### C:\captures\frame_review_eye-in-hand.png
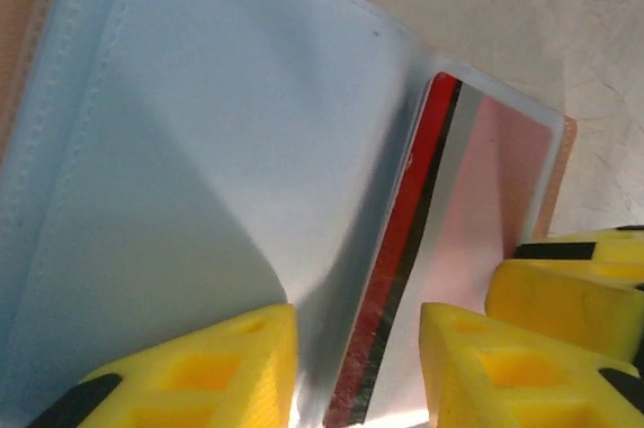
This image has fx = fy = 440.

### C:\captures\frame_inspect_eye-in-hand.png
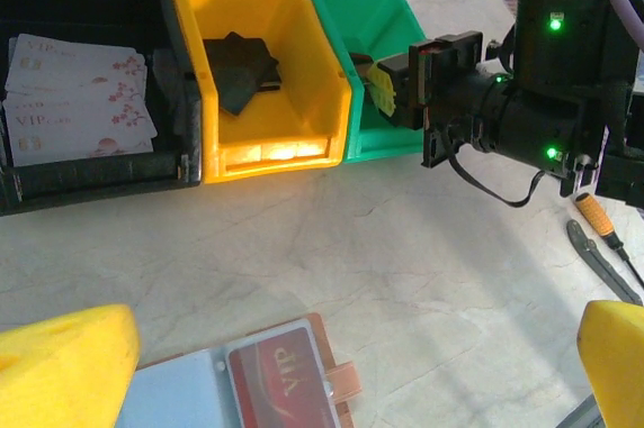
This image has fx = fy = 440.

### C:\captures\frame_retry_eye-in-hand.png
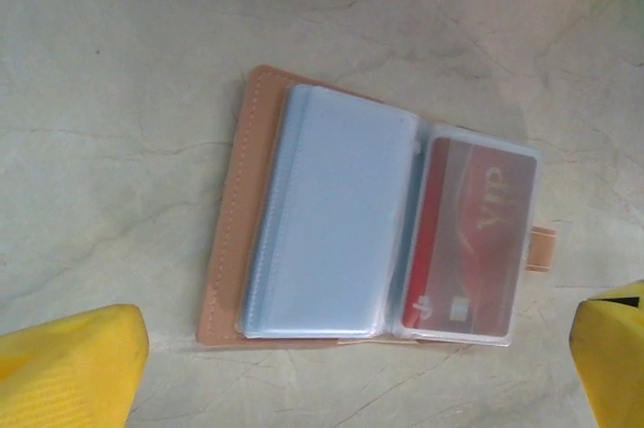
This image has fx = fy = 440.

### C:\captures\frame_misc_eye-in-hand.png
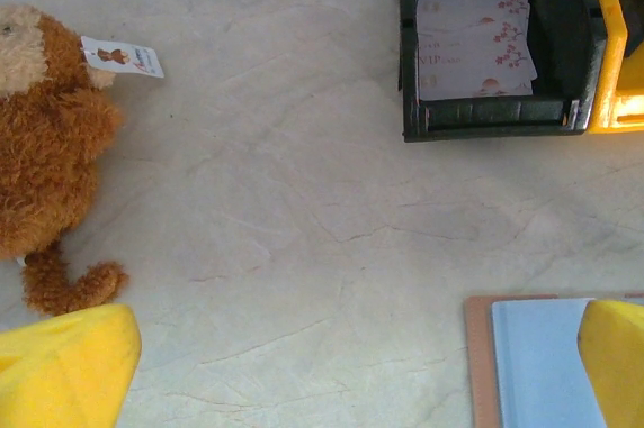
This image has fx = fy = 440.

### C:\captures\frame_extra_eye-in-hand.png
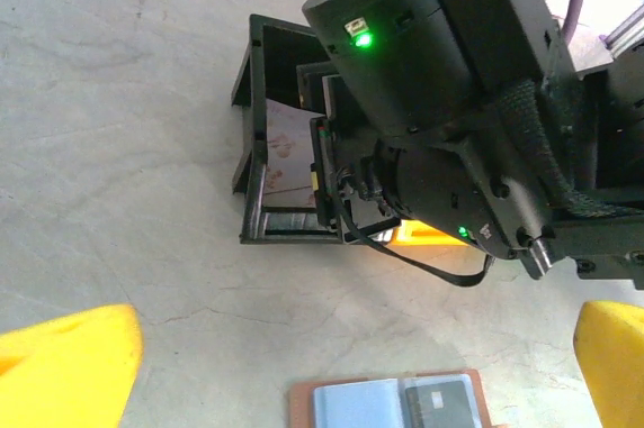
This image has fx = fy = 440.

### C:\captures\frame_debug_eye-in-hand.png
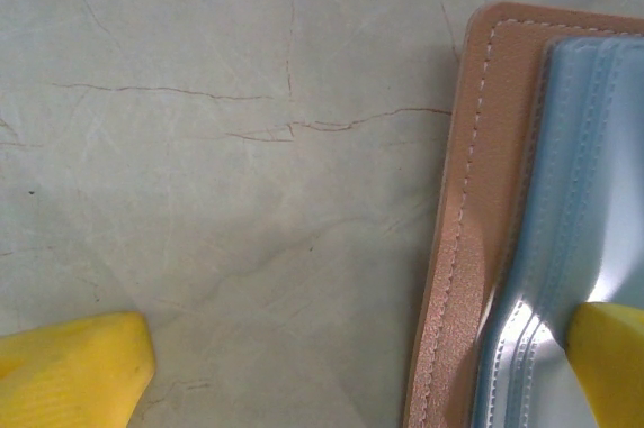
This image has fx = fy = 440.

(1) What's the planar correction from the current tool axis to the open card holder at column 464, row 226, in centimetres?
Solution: 2.0 centimeters to the right and 2.4 centimeters up
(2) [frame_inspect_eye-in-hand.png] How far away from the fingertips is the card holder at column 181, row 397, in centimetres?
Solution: About 22.2 centimeters
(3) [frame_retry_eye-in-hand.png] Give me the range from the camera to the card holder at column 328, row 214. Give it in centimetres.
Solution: About 17.2 centimeters
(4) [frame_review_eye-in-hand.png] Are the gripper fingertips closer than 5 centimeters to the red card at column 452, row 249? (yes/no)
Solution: Yes
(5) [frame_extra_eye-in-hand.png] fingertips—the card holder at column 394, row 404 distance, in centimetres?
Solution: About 25.6 centimeters
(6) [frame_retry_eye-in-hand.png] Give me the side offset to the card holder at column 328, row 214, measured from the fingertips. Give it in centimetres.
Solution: 1.1 centimeters to the left
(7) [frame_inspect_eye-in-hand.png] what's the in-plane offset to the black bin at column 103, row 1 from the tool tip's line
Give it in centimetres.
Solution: 19.4 centimeters to the left and 3.4 centimeters up
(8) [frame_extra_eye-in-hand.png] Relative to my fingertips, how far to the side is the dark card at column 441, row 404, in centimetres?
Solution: 6.5 centimeters to the right
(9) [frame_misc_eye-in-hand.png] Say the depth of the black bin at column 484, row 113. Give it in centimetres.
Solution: About 28.6 centimeters
